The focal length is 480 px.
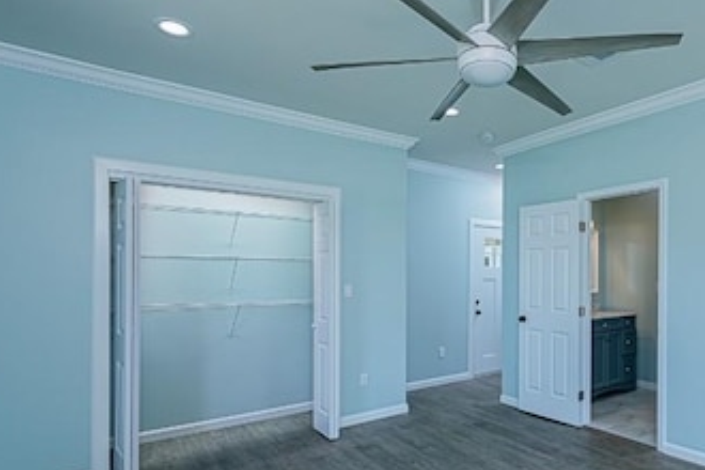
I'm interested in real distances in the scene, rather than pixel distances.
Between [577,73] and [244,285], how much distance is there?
11.7 ft

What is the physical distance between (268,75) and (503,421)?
3.48 m

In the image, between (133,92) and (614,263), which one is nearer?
(133,92)

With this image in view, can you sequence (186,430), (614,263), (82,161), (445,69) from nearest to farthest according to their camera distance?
(445,69) → (82,161) → (186,430) → (614,263)

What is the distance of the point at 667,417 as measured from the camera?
10.1ft

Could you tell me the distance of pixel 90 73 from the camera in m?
3.91

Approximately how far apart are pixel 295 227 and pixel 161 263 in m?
1.22

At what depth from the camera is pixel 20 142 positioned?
3.74m

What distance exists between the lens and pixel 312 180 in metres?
4.51

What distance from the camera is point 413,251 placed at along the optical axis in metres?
5.91

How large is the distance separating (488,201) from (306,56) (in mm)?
3782

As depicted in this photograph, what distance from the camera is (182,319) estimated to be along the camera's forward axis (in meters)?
4.84

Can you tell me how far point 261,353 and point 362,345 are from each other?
1043 mm

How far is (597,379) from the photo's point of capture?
453 centimetres

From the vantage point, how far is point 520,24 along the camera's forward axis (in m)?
1.77

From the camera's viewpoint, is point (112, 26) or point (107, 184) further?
point (107, 184)

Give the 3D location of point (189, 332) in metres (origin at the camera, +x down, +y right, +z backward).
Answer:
(0.92, -1.35, -4.83)

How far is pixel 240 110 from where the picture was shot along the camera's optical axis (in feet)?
14.0

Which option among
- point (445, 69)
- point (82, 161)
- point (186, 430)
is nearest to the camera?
point (445, 69)

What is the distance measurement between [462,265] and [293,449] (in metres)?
3.21

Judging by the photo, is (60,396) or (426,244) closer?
(60,396)

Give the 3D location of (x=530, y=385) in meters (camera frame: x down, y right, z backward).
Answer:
(1.53, 1.82, -4.42)

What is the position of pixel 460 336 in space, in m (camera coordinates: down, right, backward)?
(1.35, 1.48, -6.10)
